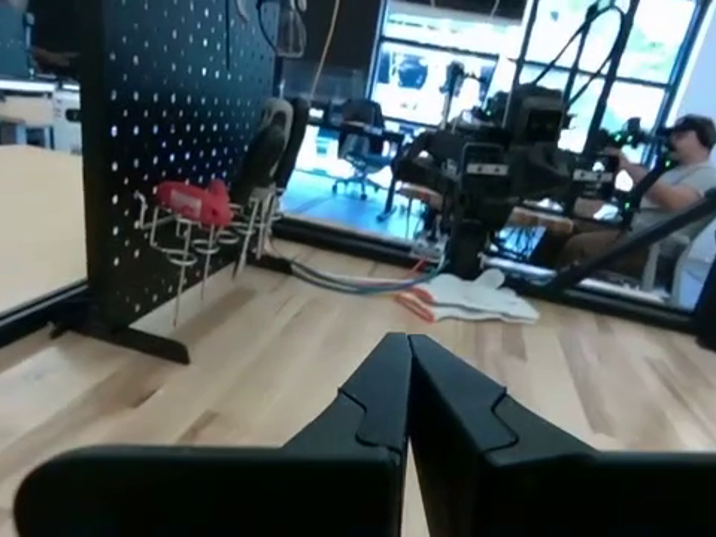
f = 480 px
Q: Less than 8.4 inches from the camera: is that where the surface at [172, 205] is?
a. Yes
b. No
A: b
Q: Depth to the surface at [306, 242], please.
a. 38.6 inches
b. 26.2 inches
A: b
Q: Which is farther out, the surface at [306, 129] or the surface at [357, 352]?
a. the surface at [306, 129]
b. the surface at [357, 352]
A: a
Q: How far away from the viewer does the surface at [595, 391] sit?
a. 16.6 inches
b. 125.2 inches
c. 63.8 inches
d. 32.5 inches
A: a
Q: What's the camera depth reading for the surface at [257, 288]?
a. 20.1 inches
b. 52.1 inches
c. 32.4 inches
d. 12.5 inches
A: a
